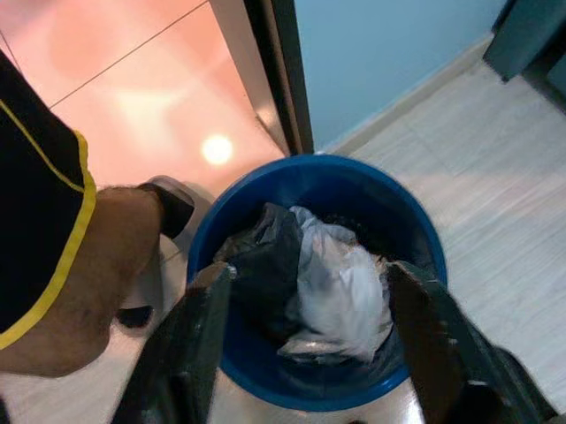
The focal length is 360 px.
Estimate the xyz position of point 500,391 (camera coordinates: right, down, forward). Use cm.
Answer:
(3.8, 3.2, 6.4)

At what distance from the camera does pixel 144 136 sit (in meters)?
0.860

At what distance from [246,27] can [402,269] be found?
0.426 meters

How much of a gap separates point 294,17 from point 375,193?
23.5 cm

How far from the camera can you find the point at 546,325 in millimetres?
615

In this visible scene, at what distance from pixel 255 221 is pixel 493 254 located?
45.5 centimetres

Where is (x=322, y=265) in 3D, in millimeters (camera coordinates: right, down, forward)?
(54, 81, 537)

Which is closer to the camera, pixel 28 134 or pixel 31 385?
pixel 28 134

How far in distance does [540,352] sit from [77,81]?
3.937 feet

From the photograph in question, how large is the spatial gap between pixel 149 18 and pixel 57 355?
98.6 centimetres

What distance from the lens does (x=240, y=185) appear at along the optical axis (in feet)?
1.565

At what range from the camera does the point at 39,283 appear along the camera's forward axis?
222 millimetres

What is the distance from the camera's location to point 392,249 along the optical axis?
1.797 ft

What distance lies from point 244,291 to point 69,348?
28.9 cm

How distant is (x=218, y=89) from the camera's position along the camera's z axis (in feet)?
2.840

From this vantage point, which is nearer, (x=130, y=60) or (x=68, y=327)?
(x=68, y=327)

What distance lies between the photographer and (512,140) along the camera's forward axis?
2.363ft

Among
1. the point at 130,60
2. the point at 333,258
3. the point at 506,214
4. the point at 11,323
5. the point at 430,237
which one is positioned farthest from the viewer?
the point at 130,60

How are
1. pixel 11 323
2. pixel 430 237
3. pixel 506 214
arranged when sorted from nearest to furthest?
1. pixel 11 323
2. pixel 430 237
3. pixel 506 214

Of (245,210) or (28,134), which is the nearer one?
(28,134)

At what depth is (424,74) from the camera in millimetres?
686

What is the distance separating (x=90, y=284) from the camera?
275mm

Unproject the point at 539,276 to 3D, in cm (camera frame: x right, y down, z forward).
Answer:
(45.2, 11.7, 63.6)
